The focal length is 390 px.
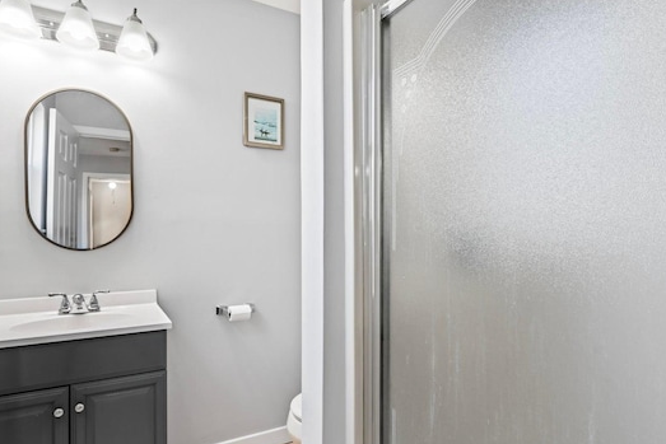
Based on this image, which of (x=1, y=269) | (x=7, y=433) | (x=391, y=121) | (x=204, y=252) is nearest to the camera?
(x=391, y=121)

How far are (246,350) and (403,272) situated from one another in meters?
1.47

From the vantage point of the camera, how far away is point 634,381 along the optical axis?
0.59 meters

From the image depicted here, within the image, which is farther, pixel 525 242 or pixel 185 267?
pixel 185 267

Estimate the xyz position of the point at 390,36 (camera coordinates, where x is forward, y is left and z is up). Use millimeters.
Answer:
(1108, -154, 506)

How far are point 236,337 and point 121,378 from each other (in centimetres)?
74

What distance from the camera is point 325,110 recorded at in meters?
1.12

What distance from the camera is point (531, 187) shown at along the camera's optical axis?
743 millimetres

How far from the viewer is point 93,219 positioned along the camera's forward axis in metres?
1.84

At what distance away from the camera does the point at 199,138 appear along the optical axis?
210 cm

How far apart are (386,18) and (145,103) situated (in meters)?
1.39

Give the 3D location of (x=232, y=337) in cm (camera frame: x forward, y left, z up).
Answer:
(215, 57, -65)

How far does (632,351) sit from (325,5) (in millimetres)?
1045

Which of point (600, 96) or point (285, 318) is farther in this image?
point (285, 318)

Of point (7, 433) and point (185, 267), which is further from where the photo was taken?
point (185, 267)

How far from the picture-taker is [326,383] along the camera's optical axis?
1.08 metres

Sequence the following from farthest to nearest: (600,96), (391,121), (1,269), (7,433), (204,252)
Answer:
(204,252), (1,269), (7,433), (391,121), (600,96)

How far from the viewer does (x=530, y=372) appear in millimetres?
723

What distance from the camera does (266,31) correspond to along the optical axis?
7.66 feet

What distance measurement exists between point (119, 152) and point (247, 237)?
78cm

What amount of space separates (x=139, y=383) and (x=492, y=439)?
1.32 metres

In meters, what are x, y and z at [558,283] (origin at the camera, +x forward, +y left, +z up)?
(0.69, -0.38, -0.11)

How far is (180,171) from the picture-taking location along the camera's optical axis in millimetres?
2045
